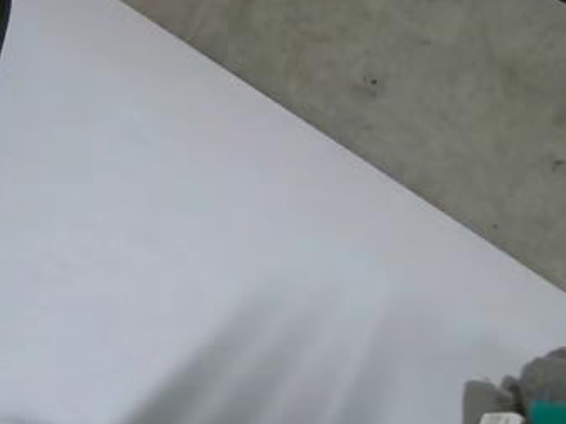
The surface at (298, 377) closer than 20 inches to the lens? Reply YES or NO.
YES.

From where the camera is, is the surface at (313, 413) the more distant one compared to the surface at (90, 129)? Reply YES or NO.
NO.

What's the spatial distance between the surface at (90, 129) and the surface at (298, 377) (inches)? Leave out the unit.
9.3

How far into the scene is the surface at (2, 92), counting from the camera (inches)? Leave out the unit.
18.3

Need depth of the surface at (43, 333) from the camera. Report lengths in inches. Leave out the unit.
12.3

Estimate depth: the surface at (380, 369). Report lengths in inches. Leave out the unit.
16.2

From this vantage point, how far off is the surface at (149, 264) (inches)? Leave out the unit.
15.3

